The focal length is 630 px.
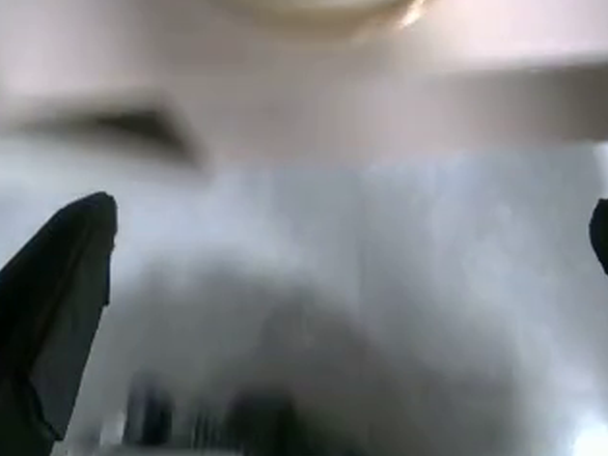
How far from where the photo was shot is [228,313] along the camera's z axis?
2.359ft

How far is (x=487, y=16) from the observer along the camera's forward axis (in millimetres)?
266

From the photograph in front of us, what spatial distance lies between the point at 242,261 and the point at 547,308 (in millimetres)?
328

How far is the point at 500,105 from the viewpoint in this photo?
52.2cm

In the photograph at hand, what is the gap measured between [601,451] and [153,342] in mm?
498

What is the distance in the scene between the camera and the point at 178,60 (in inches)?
11.66

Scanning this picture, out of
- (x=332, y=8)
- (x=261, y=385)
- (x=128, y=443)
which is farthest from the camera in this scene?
(x=261, y=385)

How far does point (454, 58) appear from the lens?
0.879ft

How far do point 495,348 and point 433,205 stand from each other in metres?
0.16

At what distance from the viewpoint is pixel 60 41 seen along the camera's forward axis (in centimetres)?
30.7

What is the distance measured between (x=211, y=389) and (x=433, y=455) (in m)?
0.26

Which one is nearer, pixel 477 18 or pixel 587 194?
pixel 477 18

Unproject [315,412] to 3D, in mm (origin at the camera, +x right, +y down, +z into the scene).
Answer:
(13, 204, 700)

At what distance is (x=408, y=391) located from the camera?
674 mm

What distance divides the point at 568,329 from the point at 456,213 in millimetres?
162

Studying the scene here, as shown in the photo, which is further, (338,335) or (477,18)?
(338,335)

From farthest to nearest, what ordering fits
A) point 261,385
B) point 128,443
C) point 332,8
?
point 261,385
point 128,443
point 332,8

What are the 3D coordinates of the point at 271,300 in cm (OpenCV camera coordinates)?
(-3.6, 8.1, 70.7)

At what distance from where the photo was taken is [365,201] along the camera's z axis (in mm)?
677

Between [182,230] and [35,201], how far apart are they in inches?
7.75

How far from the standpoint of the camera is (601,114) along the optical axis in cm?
50.1

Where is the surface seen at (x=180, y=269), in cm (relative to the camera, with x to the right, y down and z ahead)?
(-14.2, 4.7, 72.9)

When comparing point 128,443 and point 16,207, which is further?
point 16,207
